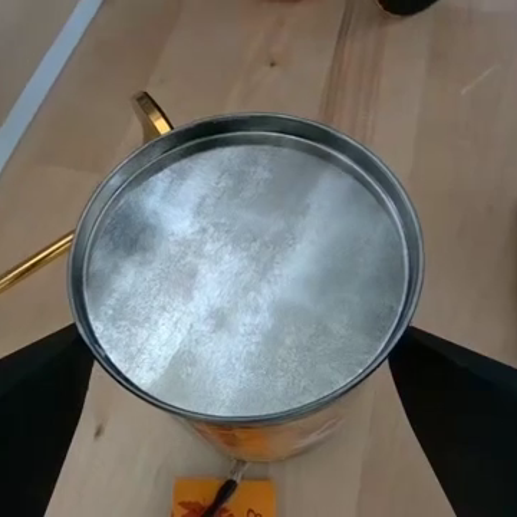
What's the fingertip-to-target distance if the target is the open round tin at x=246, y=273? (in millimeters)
21 millimeters away.

